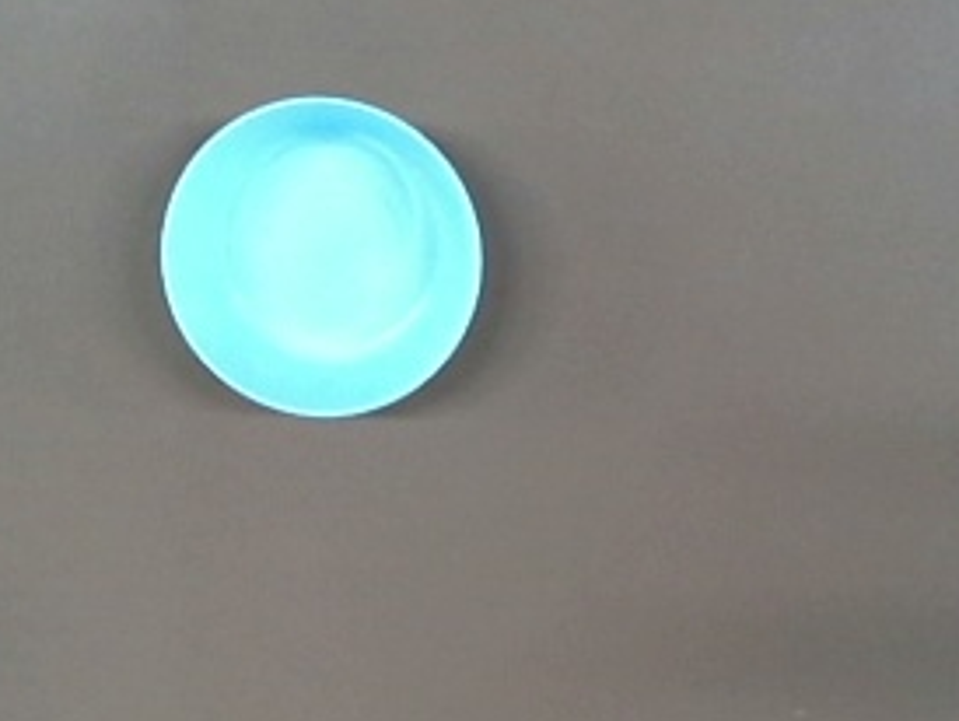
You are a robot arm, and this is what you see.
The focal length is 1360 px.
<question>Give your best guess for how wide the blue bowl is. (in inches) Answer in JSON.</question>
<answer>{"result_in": 4.9}</answer>
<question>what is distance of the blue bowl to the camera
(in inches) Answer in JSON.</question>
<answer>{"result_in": 21.7}</answer>
